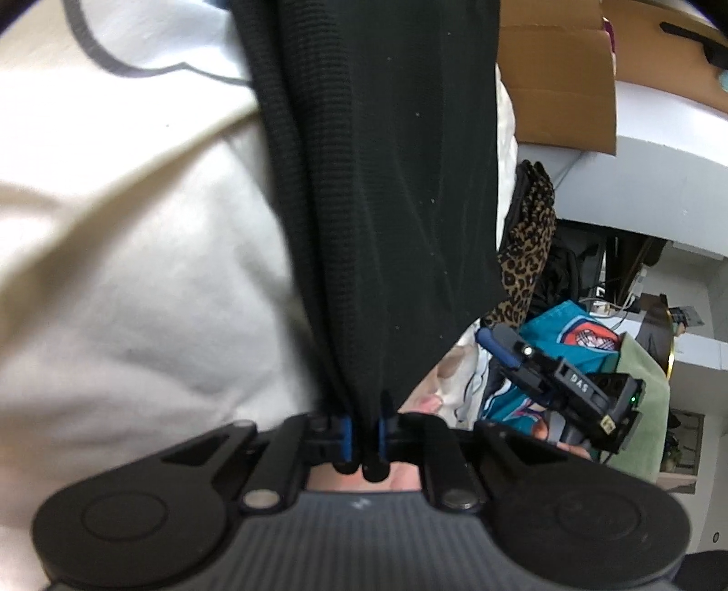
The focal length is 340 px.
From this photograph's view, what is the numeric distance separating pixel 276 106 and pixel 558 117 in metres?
0.58

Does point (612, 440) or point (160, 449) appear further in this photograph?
point (612, 440)

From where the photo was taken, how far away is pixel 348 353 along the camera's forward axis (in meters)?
0.11

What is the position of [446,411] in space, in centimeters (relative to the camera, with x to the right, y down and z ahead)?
(9.4, 9.7, 35.7)

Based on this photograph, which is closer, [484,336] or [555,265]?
[484,336]

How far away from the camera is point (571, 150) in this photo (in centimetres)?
48.2

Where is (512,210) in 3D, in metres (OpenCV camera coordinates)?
(0.233, -0.174, 0.462)

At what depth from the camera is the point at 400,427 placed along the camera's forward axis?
110 millimetres

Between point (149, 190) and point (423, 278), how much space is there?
15.9 centimetres

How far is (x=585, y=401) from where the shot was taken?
0.23m

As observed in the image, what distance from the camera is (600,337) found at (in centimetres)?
57.8

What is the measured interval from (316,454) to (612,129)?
625 mm

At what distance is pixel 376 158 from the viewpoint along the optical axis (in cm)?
13.8

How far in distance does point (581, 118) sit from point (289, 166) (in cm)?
58.3

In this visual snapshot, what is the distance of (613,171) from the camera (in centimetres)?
47.1

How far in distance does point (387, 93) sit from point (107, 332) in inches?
6.02

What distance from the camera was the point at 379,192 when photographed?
0.14 meters

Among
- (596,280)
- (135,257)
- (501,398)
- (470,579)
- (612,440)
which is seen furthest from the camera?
(596,280)

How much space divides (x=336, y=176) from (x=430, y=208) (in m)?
0.14

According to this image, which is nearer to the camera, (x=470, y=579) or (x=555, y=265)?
(x=470, y=579)

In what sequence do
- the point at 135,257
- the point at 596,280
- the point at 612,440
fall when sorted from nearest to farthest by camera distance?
the point at 135,257
the point at 612,440
the point at 596,280

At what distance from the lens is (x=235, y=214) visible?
0.09 m

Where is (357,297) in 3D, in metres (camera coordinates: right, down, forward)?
(-0.001, -0.008, 0.108)
